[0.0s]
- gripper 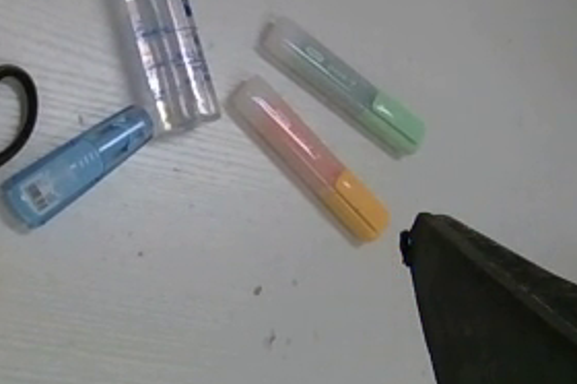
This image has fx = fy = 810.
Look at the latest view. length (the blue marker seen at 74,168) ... 0.085 m
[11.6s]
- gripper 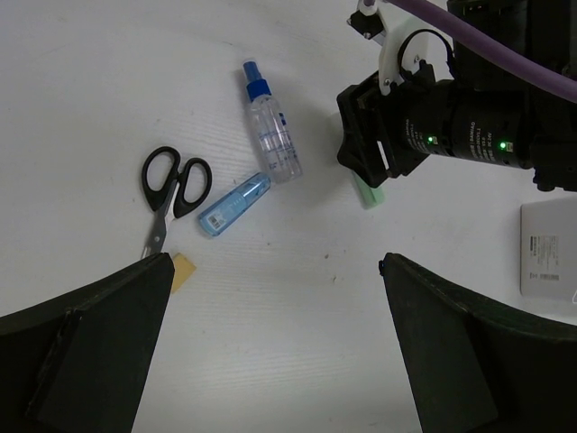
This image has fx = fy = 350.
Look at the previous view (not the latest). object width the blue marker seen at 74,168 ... 0.025 m
